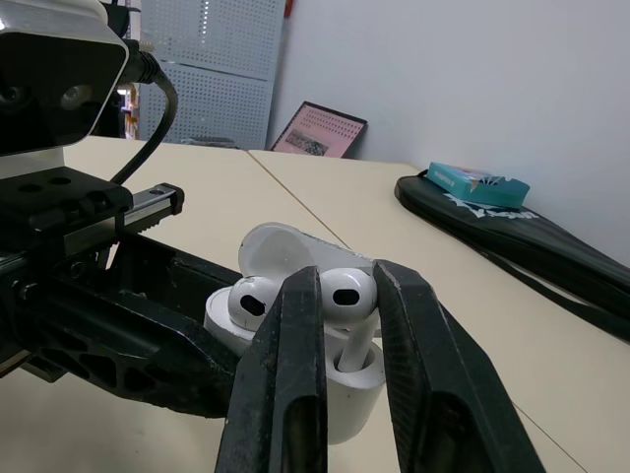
the surface at (265, 290) → the surface at (350, 292) length (mm): 25
measured depth of the surface at (572, 281) (mm): 444
line length the surface at (131, 331) to the surface at (246, 158) (mm): 587
which nearer the surface at (350, 292) or the surface at (455, 362): surface at (455, 362)
deeper object, the surface at (246, 158) vs the surface at (265, 290): surface at (246, 158)
the surface at (131, 331) depth value (mm): 99
the surface at (539, 310) z distance from camera (mm): 420
